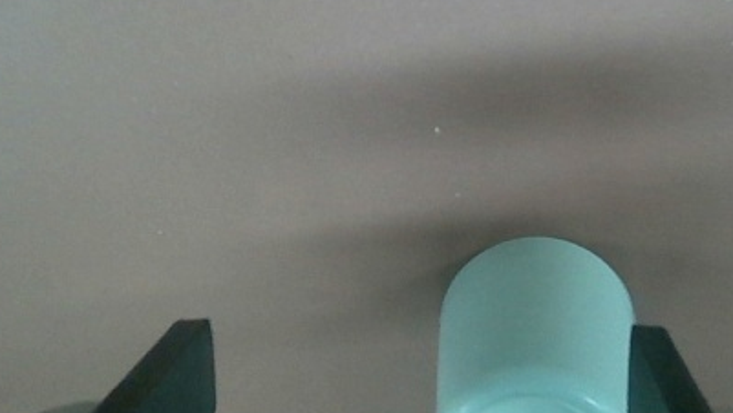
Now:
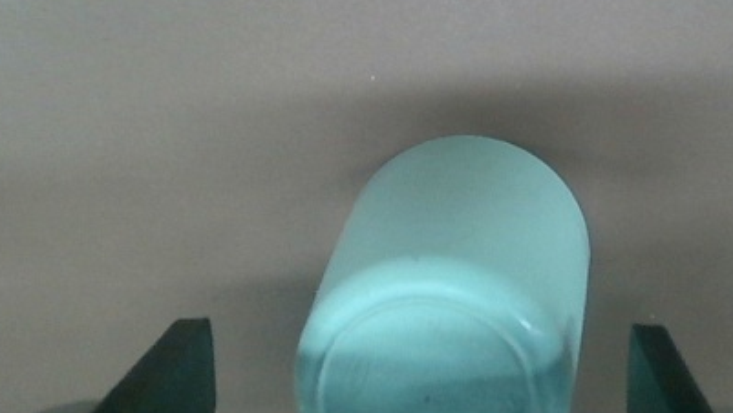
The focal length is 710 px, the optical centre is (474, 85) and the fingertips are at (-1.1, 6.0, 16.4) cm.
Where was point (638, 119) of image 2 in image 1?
[669, 216]
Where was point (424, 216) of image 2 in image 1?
[511, 325]
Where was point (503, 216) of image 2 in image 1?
[570, 318]
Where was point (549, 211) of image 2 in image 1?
[602, 303]
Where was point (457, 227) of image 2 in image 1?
[536, 334]
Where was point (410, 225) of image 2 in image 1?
[501, 335]
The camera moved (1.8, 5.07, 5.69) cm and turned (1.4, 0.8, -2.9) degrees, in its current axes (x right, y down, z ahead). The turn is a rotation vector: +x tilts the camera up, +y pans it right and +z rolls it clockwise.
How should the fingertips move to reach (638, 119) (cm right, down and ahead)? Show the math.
Same point in image 1: (669, 216)
Lens distortion: small
Corrected for the turn = (669, 216) rotated by (-1.4, -0.8, 2.9) degrees = (652, 243)
Disparity in y = 243 − 119 = 124 px
Pixels from centre = 243 − 85 = 158 px
Depth = (focal length × move down − pixels from centre × move ahead) / disparity = (710 × 5.07 − 158 × 5.69) / 124 = (3599.7 − 899.02) / 124 = 2700.68 / 124 = 21.8 cm
Right of the camera = (x − centre x) × depth / focal length = (638 − 474) × 21.8 / 710 = 5.0 cm
Down from the camera = (y − centre y) × depth / focal length = (119 − 85) × 21.8 / 710 = 1.0 cm
From the fingertips = (right, down, depth) − fingertips = (5.0, 1.0, 21.8) − (-1.1, 6.0, 16.4) = (6.1, -5.0, 5.4) cm
If I closed now, would that point be between the fingertips? no
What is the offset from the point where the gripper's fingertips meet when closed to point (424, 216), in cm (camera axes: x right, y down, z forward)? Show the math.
Same point in image 1: (511, 325)
Lens distortion: small
Corrected for the turn = (511, 325) rotated by (-1.4, -0.8, 2.9) degrees = (489, 346)
Disparity in y = 346 − 216 = 130 px
Pixels from centre = 346 − 85 = 261 px
Depth = (focal length × move down − pixels from centre × move ahead) / disparity = (710 × 5.07 − 261 × 5.69) / 130 = (3599.7 − 1485.09) / 130 = 2114.61 / 130 = 16.3 cm
Right of the camera = (x − centre x) × depth / focal length = (424 − 474) × 16.3 / 710 = -1.1 cm
Down from the camera = (y − centre y) × depth / focal length = (216 − 85) × 16.3 / 710 = 3.0 cm
From the fingertips = (right, down, depth) − fingertips = (-1.1, 3.0, 16.3) − (-1.1, 6.0, 16.4) = (0.0, -3.0, -0.1) cm
If I closed now, would that point be between the fingertips? no
